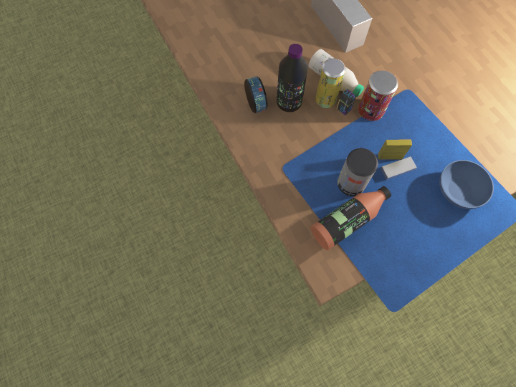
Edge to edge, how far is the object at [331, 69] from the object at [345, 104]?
0.4 inches
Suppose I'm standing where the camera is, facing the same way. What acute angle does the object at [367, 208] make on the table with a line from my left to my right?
35°
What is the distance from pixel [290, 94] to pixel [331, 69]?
4.4 inches
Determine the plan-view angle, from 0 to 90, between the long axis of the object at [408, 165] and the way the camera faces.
70°
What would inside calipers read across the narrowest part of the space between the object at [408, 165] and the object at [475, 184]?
2.1 inches
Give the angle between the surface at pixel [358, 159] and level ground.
0°
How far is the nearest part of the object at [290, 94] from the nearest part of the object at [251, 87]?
1.3 inches
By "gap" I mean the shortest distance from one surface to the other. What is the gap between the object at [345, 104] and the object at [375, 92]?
0.7 inches
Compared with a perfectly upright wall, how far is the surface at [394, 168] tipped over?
90°
